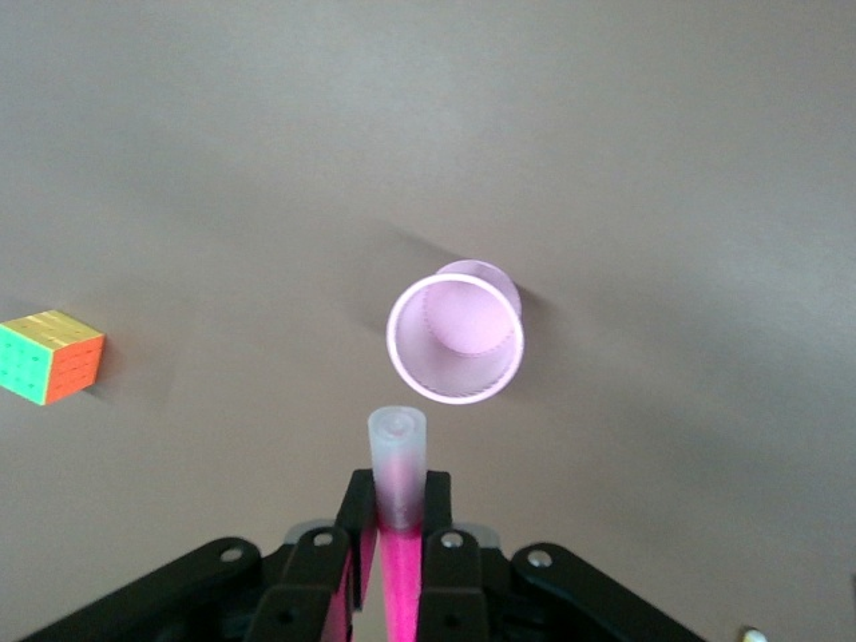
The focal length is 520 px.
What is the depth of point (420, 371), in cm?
37.2
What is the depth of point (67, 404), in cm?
54.2
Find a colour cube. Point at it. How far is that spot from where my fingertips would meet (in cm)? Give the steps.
Where the fingertips would meet: at (399, 522), depth ~ 16.4 cm
Colour cube: at (50, 355), depth ~ 45.6 cm
Forward = object depth - fingertip depth = 45.6 - 16.4 = 29.2 cm
Right of the fingertips ~ -32.8 cm
Down from the fingertips ~ -3.7 cm
Total distance = sqrt(forward**2 + right**2 + down**2) = sqrt(29.2**2 + (-32.8)**2 + (-3.7)**2) = 44.1 cm
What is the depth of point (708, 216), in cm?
38.0
